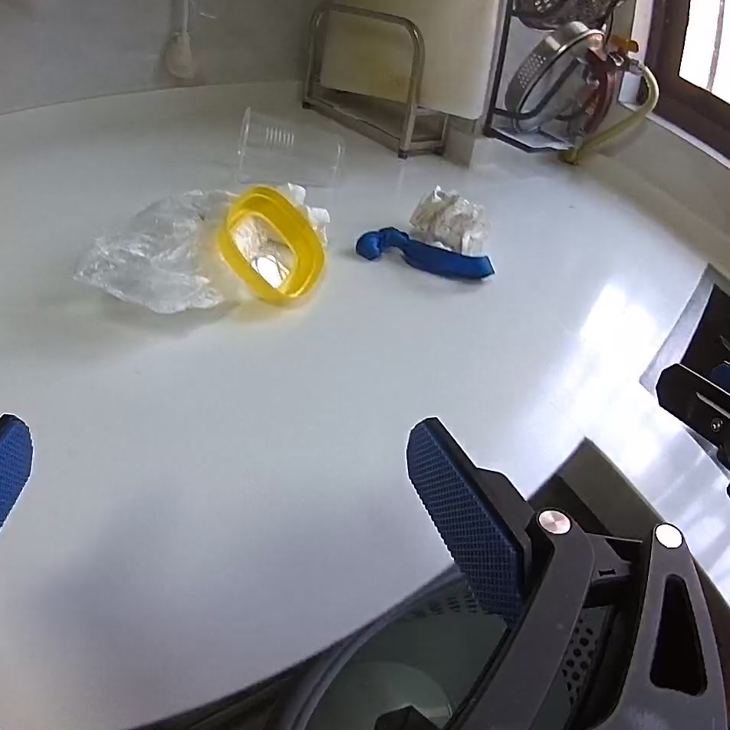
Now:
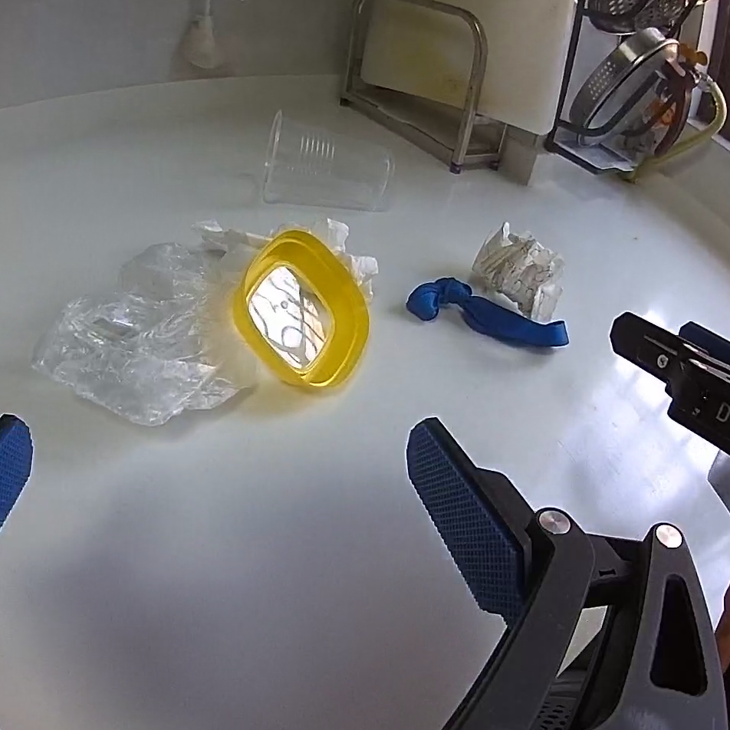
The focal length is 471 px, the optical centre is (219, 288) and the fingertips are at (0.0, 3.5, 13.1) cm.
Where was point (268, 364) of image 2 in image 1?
[247, 282]
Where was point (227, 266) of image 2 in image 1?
[211, 216]
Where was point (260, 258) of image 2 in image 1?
[236, 207]
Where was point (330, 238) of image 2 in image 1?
[291, 195]
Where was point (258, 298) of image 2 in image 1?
[238, 235]
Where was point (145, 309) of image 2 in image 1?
[152, 244]
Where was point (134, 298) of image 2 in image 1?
[144, 236]
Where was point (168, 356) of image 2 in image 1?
[173, 270]
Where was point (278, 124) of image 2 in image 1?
[248, 118]
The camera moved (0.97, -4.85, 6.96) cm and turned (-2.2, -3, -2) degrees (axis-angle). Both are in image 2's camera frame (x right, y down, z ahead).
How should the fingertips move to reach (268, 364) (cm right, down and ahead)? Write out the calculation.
In image 1: (247, 282)
Lens distortion: small
Corrected for the turn = (247, 282) rotated by (2.2, 3, 2) degrees = (272, 265)
Disparity in y = 265 − 364 = -99 px
Pixels from centre = 265 − 288 = -23 px
Depth = (focal length × move down − pixels from centre × move ahead) / disparity = (471 × (-4.85) − (-23) × 6.96) / (-99) = (-2284.35 − (-160.08)) / (-99) = -2124.27 / (-99) = 21.5 cm
Right of the camera = (x − centre x) × depth / focal length = (268 − 219) × 21.5 / 471 = 2.2 cm
Down from the camera = (y − centre y) × depth / focal length = (364 − 288) × 21.5 / 471 = 3.5 cm
From the fingertips = (right, down, depth) − fingertips = (2.2, 3.5, 21.5) − (0.0, 3.5, 13.1) = (2.2, 0.0, 8.4) cm
Between the fingers? no
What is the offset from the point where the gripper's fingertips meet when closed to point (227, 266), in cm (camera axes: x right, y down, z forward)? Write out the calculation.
In image 1: (211, 216)
Lens distortion: small
Corrected for the turn = (211, 216) rotated by (2.2, 3, 2) degrees = (239, 198)
Disparity in y = 198 − 266 = -68 px
Pixels from centre = 198 − 288 = -90 px
Depth = (focal length × move down − pixels from centre × move ahead) / disparity = (471 × (-4.85) − (-90) × 6.96) / (-68) = (-2284.35 − (-626.4)) / (-68) = -1657.95 / (-68) = 24.4 cm
Right of the camera = (x − centre x) × depth / focal length = (227 − 219) × 24.4 / 471 = 0.4 cm
Down from the camera = (y − centre y) × depth / focal length = (266 − 288) × 24.4 / 471 = -1.1 cm
From the fingertips = (right, down, depth) − fingertips = (0.4, -1.1, 24.4) − (0.0, 3.5, 13.1) = (0.4, -4.6, 11.3) cm
Between the fingers? no
